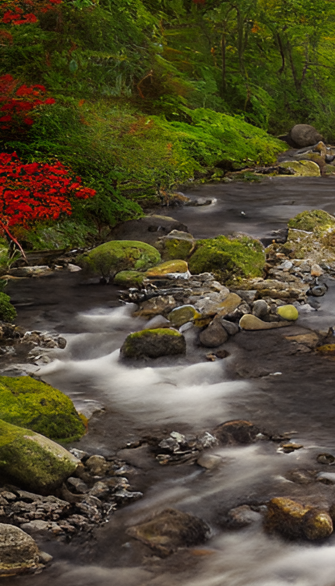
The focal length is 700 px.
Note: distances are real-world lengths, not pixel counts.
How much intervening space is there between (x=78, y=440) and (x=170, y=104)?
10473 millimetres

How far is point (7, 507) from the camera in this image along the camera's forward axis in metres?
4.73

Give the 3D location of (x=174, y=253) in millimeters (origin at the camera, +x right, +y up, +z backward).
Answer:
(103, 564, -9683)

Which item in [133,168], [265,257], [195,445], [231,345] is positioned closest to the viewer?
[195,445]

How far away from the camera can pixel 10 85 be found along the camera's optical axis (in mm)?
10521

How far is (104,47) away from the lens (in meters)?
12.8

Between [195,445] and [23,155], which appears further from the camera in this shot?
[23,155]

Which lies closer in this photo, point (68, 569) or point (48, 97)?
point (68, 569)

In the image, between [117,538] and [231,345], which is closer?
[117,538]

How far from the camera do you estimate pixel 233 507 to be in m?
4.89

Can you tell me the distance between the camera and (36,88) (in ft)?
35.4

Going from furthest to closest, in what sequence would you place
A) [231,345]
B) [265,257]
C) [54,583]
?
[265,257] > [231,345] > [54,583]

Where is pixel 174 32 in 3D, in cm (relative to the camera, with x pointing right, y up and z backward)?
(17, 680, -1760)

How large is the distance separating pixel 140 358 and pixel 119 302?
145cm

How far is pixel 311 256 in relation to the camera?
382 inches

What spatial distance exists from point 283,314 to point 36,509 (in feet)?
13.4

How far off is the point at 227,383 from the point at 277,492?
1853 millimetres

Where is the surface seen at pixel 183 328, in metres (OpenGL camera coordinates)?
(0.18, -0.38, -7.67)

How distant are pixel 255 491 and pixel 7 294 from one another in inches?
172

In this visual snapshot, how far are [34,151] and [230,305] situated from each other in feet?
14.9

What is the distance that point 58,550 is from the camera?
4.54 m

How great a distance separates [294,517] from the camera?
4562mm

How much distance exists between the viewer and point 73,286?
9.08 meters
